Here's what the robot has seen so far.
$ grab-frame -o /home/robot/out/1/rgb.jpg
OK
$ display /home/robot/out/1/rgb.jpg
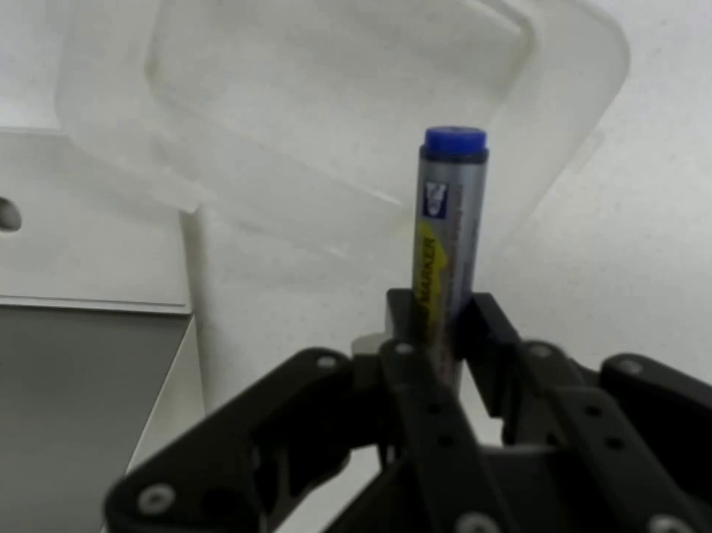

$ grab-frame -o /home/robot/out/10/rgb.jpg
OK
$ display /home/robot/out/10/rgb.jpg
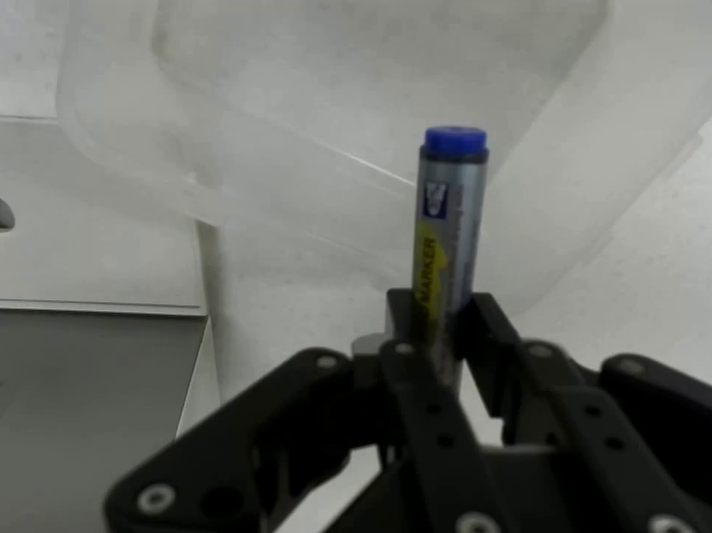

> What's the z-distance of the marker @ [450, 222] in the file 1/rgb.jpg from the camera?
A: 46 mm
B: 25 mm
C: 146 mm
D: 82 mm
C
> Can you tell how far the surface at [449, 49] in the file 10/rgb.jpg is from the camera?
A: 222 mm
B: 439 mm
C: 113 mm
A
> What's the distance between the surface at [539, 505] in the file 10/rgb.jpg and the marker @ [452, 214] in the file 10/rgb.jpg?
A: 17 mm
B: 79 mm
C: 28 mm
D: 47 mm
B
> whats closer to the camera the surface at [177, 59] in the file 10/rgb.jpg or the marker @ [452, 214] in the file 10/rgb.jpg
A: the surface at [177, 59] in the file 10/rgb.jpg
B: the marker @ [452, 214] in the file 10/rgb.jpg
B
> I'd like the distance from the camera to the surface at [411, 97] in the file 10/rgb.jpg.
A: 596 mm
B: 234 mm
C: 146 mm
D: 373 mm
B
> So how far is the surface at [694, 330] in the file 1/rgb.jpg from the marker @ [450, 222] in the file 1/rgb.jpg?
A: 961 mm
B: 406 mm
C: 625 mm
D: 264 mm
D
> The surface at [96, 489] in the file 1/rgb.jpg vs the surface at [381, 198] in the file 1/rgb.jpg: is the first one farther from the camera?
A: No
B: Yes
A
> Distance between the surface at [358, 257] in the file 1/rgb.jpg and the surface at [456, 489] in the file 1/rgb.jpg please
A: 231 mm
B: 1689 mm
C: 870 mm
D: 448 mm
A
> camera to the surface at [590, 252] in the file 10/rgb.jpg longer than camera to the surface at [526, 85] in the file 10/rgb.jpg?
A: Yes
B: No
A
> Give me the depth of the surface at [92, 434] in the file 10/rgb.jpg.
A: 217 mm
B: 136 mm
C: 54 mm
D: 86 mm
A
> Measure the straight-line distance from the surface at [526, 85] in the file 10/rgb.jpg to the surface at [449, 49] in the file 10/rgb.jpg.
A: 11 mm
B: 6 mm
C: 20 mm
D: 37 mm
D
